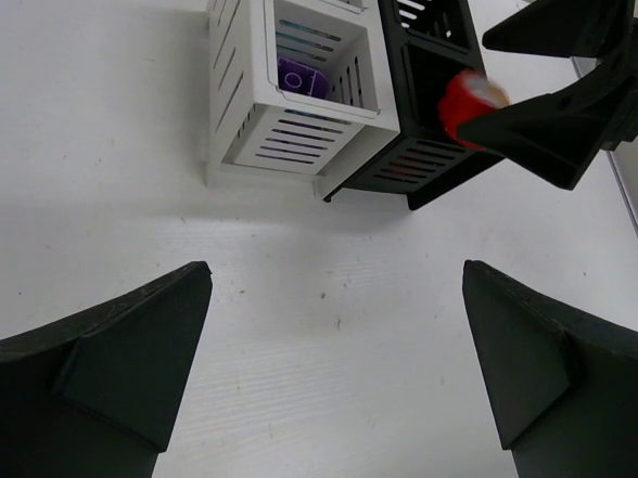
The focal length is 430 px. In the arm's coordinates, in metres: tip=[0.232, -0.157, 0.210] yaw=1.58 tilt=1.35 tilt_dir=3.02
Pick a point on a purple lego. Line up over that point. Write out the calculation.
Purple lego: pixel (302, 79)
Going straight down, the gripper lands at: (211, 347)
Offset right in the image ≈ 0.028 m
Offset up in the image ≈ 0.197 m
Image right, in the arm's axes = (cos(yaw), sin(yaw)) = (cos(1.58), sin(1.58)) = (-0.009, 1.000)
Image up, in the arm's axes = (-sin(yaw), cos(yaw)) = (-1.000, -0.009)
Move = offset right × image right + offset up × image up = 0.028 × (-0.009, 1.000) + 0.197 × (-1.000, -0.009) = (-0.197, 0.026) m
Target = tip + move = (0.232, -0.157) + (-0.197, 0.026) = (0.035, -0.131) m
Distance to move = √((-0.197)² + 0.026²) = 0.199 m
Lined up before the move (within 0.02 m)? 0.199 ≥ 0.02, so no
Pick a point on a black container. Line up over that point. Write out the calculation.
Black container: pixel (425, 11)
Going straight down, the gripper lands at: (211, 347)
Offset right in the image ≈ 0.145 m
Offset up in the image ≈ 0.318 m
Image right, in the arm's axes = (cos(yaw), sin(yaw)) = (cos(1.58), sin(1.58)) = (-0.009, 1.000)
Image up, in the arm's axes = (-sin(yaw), cos(yaw)) = (-1.000, -0.009)
Move = offset right × image right + offset up × image up = 0.145 × (-0.009, 1.000) + 0.318 × (-1.000, -0.009) = (-0.319, 0.142) m
Target = tip + move = (0.232, -0.157) + (-0.319, 0.142) = (-0.087, -0.015) m
Distance to move = √((-0.319)² + 0.142²) = 0.349 m
Lined up before the move (within 0.02 m)? 0.349 ≥ 0.02, so no
